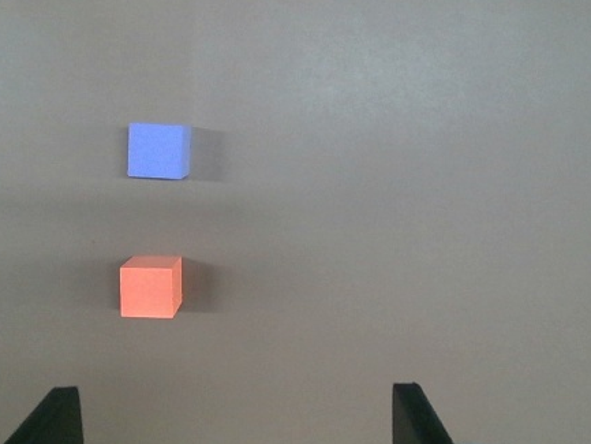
Not the pixel distance, the real one: how far is the purple block seen at 159,150 from the orange block seen at 149,287?
~6 in
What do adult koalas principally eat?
Adult koalas principally eat eucalyptus leaves.
Distance from the point at 258,359 to the point at 217,165?
~10 in
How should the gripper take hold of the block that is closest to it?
It should close its jaws evenly on two opposite sides of the block and lift it gently.
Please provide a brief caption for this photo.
Two coloured blocks on a grey surface
Distance of the point at 55,254 from the lens?
~26 in
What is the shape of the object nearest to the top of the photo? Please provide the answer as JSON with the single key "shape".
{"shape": "cube"}
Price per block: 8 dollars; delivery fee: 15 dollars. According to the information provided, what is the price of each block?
8 dollars
Tell me how far into the scene the orange block seen at 149,287 sits, measured from the camera.
~24 in
